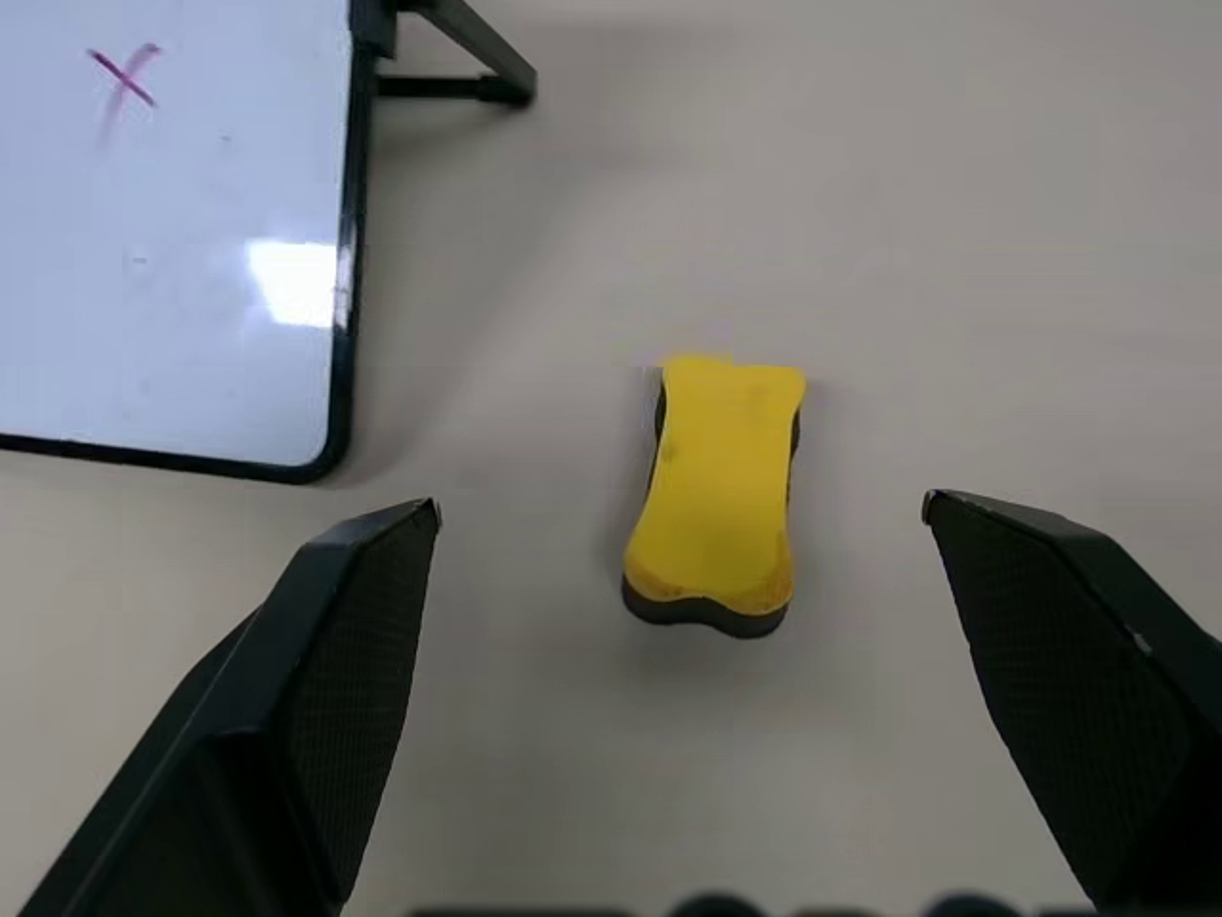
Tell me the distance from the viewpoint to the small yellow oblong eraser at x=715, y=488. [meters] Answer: Approximately 0.182 meters.
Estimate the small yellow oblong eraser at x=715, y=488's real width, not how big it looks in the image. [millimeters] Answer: I'd estimate 34 millimeters.
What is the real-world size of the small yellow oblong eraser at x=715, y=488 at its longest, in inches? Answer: Around 2.6 inches long.
